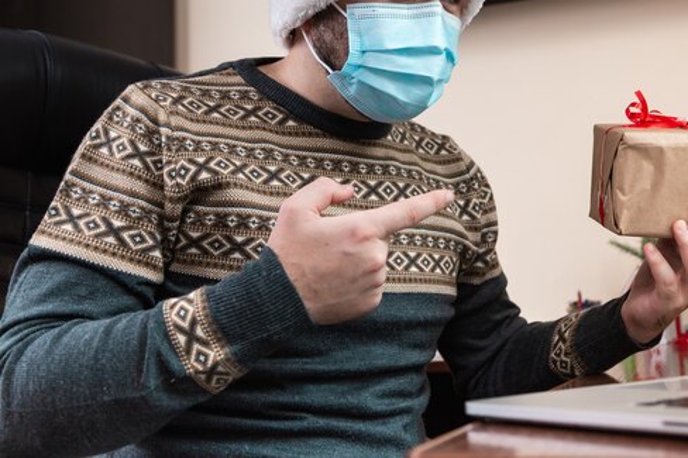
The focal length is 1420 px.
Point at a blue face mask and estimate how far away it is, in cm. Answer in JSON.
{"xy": [395, 58], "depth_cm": 162.5}
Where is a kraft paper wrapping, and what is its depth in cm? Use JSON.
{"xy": [677, 176], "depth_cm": 139.9}
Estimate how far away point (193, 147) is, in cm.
152.3
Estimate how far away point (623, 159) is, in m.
1.396
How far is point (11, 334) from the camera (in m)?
1.360
